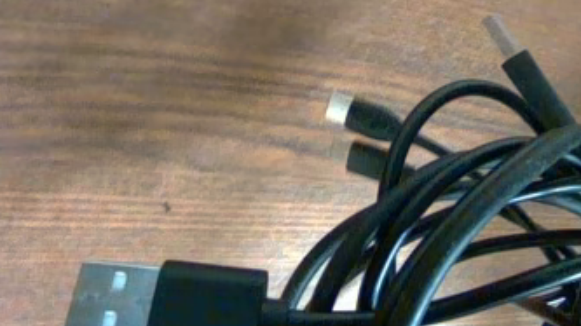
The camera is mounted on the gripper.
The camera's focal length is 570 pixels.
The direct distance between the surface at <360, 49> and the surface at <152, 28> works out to 74 mm.
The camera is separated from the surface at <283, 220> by 212 mm.
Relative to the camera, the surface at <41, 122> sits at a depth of 182 mm.
